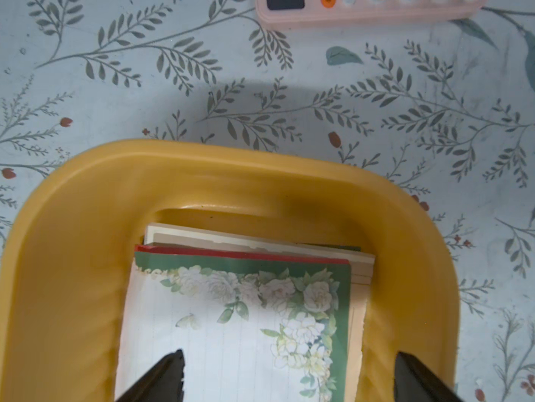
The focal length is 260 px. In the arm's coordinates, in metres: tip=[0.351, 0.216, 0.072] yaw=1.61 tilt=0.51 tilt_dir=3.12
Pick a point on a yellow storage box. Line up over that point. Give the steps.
Yellow storage box: at (130, 183)
Going straight down, the gripper lands at: (292, 328)
Gap right in the image ≈ -0.072 m
Gap up in the image ≈ 0.068 m
Image right, in the arm's axes = (cos(yaw), sin(yaw)) = (cos(1.61), sin(1.61)) = (-0.039, 0.999)
Image up, in the arm's axes = (-sin(yaw), cos(yaw)) = (-0.999, -0.039)
Move = gap right * image right + gap up * image up = -0.072 * (-0.039, 0.999) + 0.068 * (-0.999, -0.039) = (-0.065, -0.075) m
Goal = tip + move = (0.351, 0.216) + (-0.065, -0.075) = (0.286, 0.141) m
Length of the move = sqrt((-0.065)^2 + (-0.075)^2) = 0.099 m
Lined up to begin with (within 0.02 m)? 0.099 >= 0.02, so no
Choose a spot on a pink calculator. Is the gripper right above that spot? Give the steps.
Pink calculator: at (274, 17)
Going straight down, the gripper lands at: (292, 328)
Gap right in the image ≈ -0.011 m
Gap up in the image ≈ 0.161 m
Image right, in the arm's axes = (cos(yaw), sin(yaw)) = (cos(1.61), sin(1.61)) = (-0.039, 0.999)
Image up, in the arm's axes = (-sin(yaw), cos(yaw)) = (-0.999, -0.039)
Move = gap right * image right + gap up * image up = -0.011 * (-0.039, 0.999) + 0.161 * (-0.999, -0.039) = (-0.160, -0.017) m
Goal = tip + move = (0.351, 0.216) + (-0.160, -0.017) = (0.191, 0.199) m
Length of the move = sqrt((-0.160)^2 + (-0.017)^2) = 0.161 m
Lined up (within 0.02 m)? 0.161 >= 0.02, so no
